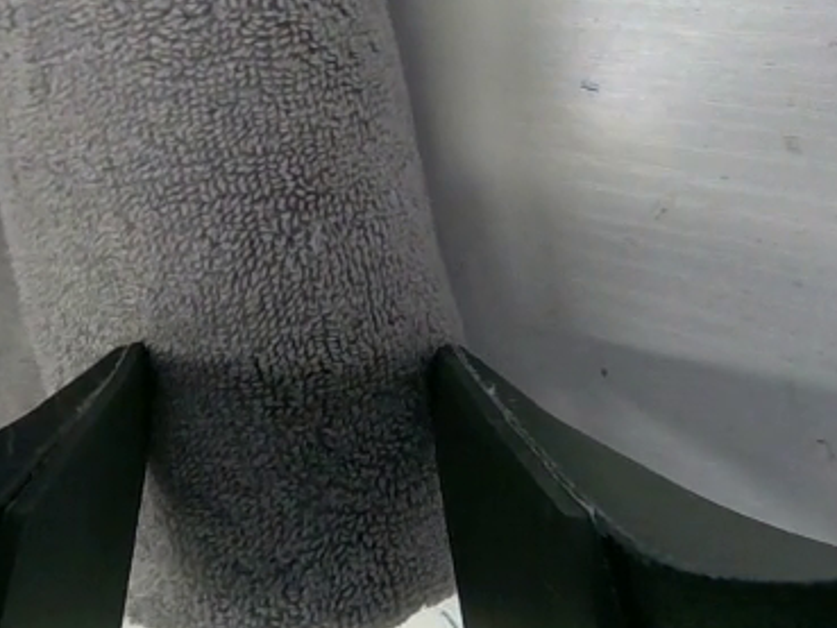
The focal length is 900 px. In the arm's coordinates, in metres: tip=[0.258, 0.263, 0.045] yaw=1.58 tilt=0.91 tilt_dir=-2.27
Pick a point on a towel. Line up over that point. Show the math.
Towel: at (193, 143)
Going straight down, the gripper lands at: (291, 366)
Error right in the image ≈ -0.012 m
Error up in the image ≈ 0.037 m
Image right, in the arm's axes = (cos(yaw), sin(yaw)) = (cos(1.58), sin(1.58)) = (-0.009, 1.000)
Image up, in the arm's axes = (-sin(yaw), cos(yaw)) = (-1.000, -0.009)
Move = error right × image right + error up × image up = -0.012 × (-0.009, 1.000) + 0.037 × (-1.000, -0.009) = (-0.037, -0.012) m
Goal = tip + move = (0.258, 0.263) + (-0.037, -0.012) = (0.221, 0.251) m
Distance to move = √((-0.037)² + (-0.012)²) = 0.039 m
Lined up already (within 0.02 m)? 0.039 ≥ 0.02, so no
